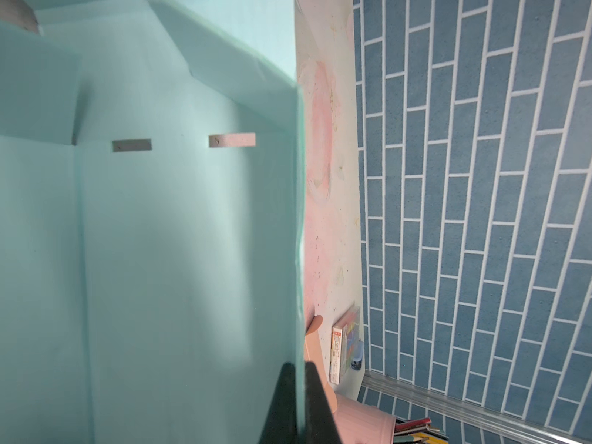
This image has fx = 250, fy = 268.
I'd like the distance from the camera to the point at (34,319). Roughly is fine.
Roughly 0.12 m.
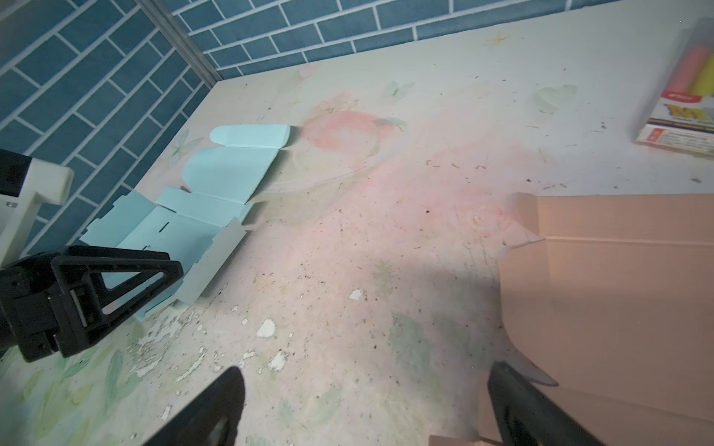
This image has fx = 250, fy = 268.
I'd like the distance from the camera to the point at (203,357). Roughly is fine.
Roughly 0.27 m.
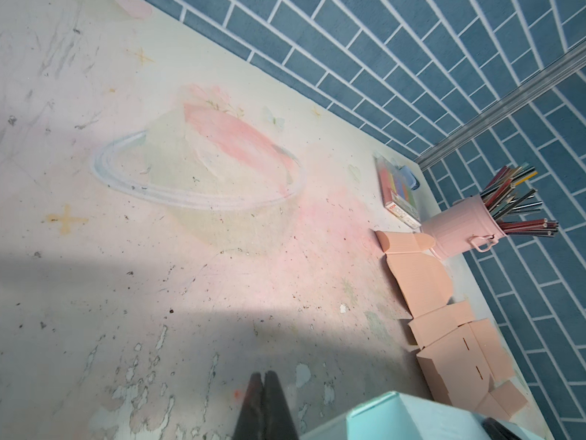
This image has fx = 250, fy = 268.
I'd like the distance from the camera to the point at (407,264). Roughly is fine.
Roughly 0.47 m.
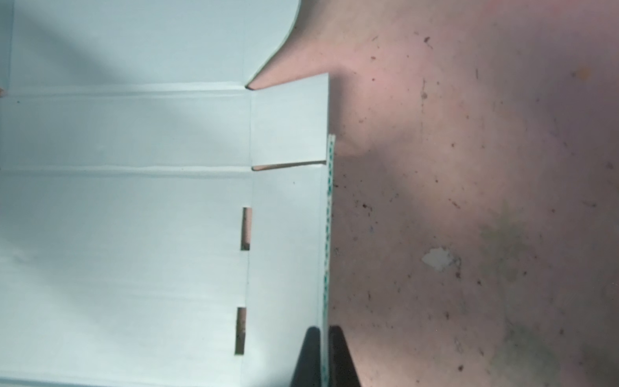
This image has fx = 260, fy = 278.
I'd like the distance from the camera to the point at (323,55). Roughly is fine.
Roughly 0.13 m.
